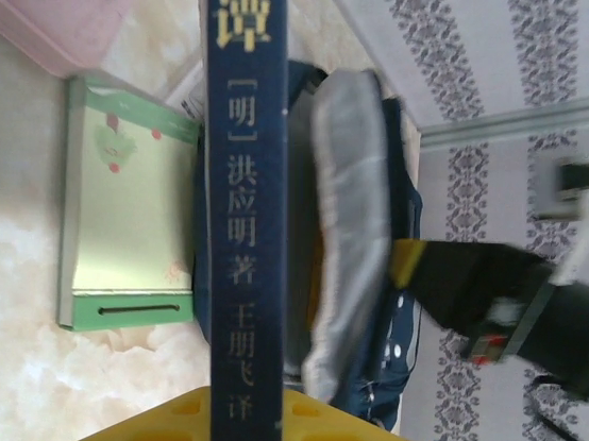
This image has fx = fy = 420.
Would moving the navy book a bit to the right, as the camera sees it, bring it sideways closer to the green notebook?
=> no
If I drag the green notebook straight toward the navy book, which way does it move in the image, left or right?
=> right
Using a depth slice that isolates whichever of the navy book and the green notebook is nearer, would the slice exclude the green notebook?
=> yes
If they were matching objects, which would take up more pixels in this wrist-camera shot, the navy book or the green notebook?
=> the navy book
